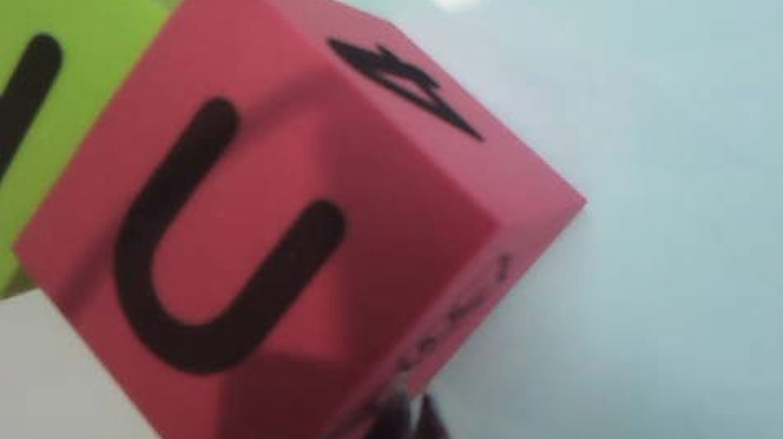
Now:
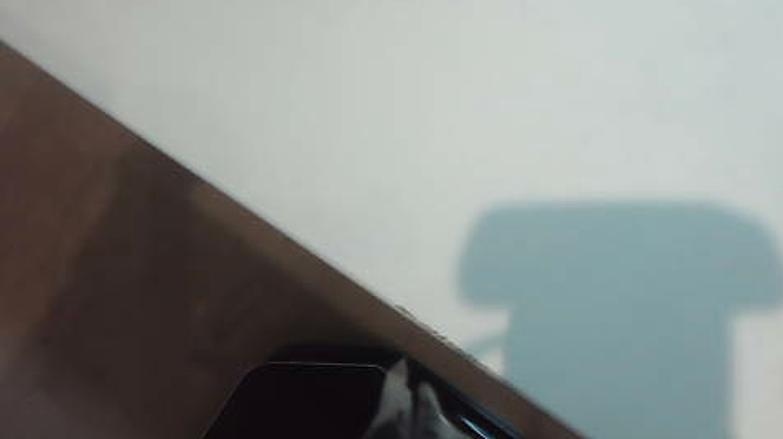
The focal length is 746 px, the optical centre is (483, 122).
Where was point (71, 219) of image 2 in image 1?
hidden
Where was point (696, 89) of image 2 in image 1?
out of view
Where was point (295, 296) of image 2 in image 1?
hidden
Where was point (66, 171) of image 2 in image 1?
hidden
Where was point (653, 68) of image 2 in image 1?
out of view
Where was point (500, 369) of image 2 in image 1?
out of view
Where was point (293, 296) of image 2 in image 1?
hidden
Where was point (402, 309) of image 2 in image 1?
out of view
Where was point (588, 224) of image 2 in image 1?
out of view
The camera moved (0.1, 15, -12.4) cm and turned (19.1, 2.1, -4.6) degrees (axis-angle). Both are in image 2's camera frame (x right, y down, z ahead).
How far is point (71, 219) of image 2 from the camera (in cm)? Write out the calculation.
Same point in image 1: hidden, so can't triangulate
Depth by eye ~ 113.3 cm
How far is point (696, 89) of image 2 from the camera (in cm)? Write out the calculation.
Same point in image 1: out of view, so can't triangulate
Depth by eye ~ 21.2 cm
